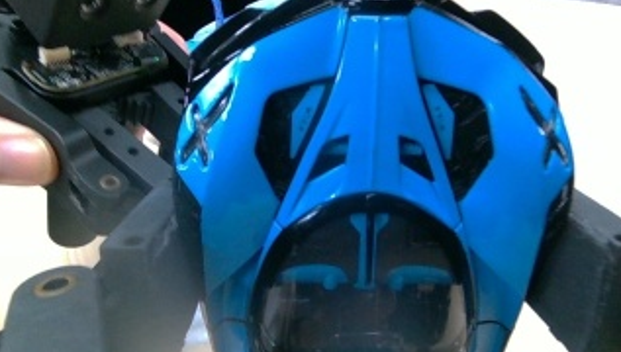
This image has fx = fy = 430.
Query: How far is the glossy blue-and-black toy car at (373, 216) from where the picture was taken?
Result: ~6.4 cm.
Query: Now determine: the spot at pixel (46, 75) or the spot at pixel (531, 114), which is farther from the camera?
Result: The spot at pixel (46, 75).
Query: Range to the spot at pixel (310, 196)?
Result: ~6.5 cm.
Query: How much distance lies between the spot at pixel (543, 274) and the glossy blue-and-black toy car at (373, 216), point to point?
Result: ~4.0 cm.
Query: What's the distance to the spot at pixel (191, 229) from the camera position?
Result: ~7.3 cm.
Query: I'm checking: the spot at pixel (406, 321) further than 12 cm from the camera? (Y/N)
Result: N.
Query: Checking: how far is the spot at pixel (543, 274) from my camera right now?
Result: ~8.0 cm.
Query: What is the depth value of the spot at pixel (394, 87)?
Result: ~6.0 cm.
